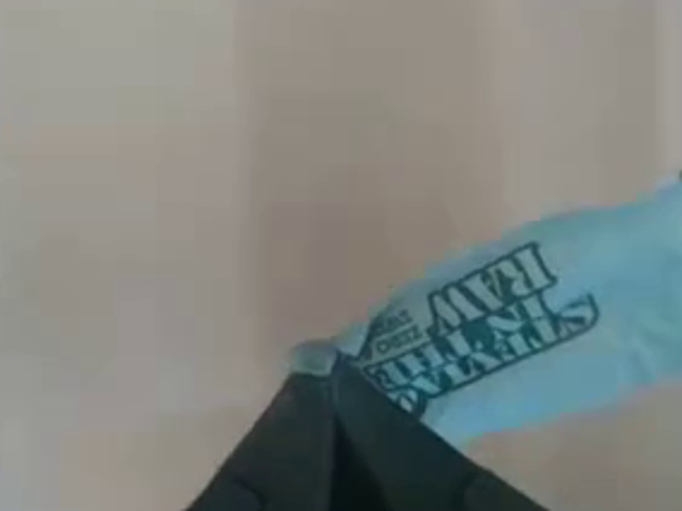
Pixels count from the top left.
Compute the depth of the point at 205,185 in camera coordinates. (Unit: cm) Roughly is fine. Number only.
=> 15
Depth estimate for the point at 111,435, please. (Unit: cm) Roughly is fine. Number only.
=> 15
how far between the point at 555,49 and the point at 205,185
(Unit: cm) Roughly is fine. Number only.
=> 7
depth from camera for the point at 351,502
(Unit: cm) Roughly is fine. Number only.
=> 8
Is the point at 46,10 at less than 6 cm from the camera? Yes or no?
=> no
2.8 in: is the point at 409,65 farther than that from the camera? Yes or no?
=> yes
